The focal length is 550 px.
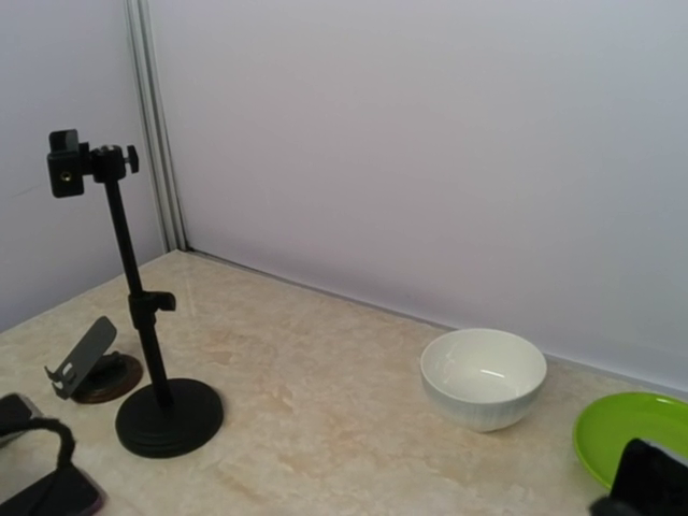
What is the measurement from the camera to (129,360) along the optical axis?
2.097 feet

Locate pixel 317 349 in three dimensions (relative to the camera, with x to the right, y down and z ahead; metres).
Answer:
(-0.025, 0.110, 0.654)

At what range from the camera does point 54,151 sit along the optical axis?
392mm

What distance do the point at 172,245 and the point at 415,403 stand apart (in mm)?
626

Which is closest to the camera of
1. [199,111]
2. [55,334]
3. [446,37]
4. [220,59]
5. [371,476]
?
[371,476]

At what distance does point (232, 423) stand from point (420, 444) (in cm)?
19.0

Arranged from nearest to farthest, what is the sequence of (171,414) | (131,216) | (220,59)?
(171,414)
(220,59)
(131,216)

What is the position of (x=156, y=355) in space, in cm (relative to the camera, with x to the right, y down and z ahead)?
(-17.5, 9.3, 50.9)

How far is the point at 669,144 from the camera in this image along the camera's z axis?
472 mm

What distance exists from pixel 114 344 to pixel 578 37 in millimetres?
656

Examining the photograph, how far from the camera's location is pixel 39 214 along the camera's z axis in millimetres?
797

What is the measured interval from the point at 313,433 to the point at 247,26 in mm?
552

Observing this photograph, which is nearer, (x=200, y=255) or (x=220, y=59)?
(x=220, y=59)

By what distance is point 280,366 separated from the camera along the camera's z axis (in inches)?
24.76

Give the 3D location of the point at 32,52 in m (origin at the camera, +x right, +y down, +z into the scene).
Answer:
(-0.458, -0.309, 0.729)

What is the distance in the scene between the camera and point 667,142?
47.2 centimetres

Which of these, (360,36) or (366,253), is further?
(366,253)

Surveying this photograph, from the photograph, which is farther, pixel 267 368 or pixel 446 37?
pixel 267 368

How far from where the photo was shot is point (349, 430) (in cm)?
52.1

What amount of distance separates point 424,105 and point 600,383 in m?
0.368

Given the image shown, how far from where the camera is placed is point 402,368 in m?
0.608

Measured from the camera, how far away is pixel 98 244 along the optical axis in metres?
0.895

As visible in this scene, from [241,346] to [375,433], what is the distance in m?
0.229
